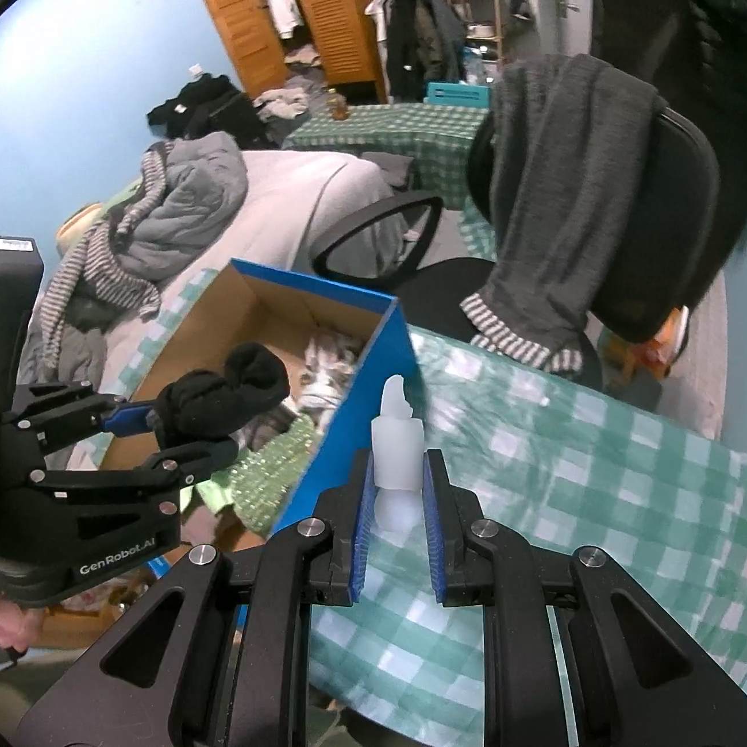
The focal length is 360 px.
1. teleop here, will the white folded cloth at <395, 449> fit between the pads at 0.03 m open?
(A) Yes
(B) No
A
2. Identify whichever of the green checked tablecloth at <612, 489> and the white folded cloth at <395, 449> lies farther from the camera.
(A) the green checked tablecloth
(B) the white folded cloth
A
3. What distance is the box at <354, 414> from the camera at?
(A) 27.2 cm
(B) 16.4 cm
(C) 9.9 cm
A
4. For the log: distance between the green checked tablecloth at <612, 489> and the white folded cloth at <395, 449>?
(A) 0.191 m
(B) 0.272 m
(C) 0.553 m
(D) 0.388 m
B
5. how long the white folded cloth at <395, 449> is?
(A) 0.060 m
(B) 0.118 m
A
